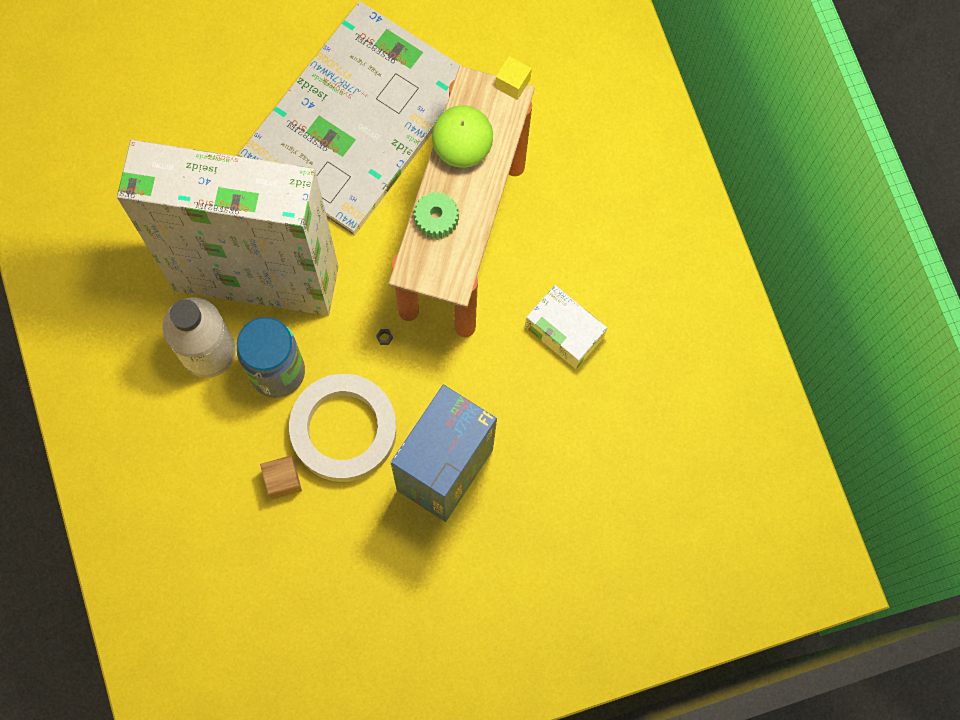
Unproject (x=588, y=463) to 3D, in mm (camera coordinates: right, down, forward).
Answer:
(118, 113, 1574)

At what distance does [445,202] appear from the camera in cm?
145.2

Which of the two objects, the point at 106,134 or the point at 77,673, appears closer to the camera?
the point at 106,134

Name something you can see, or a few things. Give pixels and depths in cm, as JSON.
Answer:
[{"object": "cube", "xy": [280, 477], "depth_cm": 153.0}, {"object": "bottle", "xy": [199, 337], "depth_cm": 148.4}]

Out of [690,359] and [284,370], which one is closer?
[284,370]

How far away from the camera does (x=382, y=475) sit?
1567 mm

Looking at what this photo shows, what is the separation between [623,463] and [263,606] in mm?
415

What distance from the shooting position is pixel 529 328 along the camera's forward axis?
1.60m

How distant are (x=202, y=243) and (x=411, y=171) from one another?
1.037 ft

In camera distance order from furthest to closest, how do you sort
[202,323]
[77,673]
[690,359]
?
[77,673] > [690,359] > [202,323]

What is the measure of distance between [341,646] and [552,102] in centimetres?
66.3

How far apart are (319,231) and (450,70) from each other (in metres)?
0.34

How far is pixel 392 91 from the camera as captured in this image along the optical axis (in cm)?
166.4

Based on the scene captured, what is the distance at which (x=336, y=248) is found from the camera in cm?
163.3

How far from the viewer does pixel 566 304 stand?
157.9cm

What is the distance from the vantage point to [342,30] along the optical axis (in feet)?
5.52

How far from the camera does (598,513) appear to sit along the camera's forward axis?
61.43 inches

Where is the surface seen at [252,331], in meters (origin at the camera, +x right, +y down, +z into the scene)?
(-0.233, -0.029, 1.485)
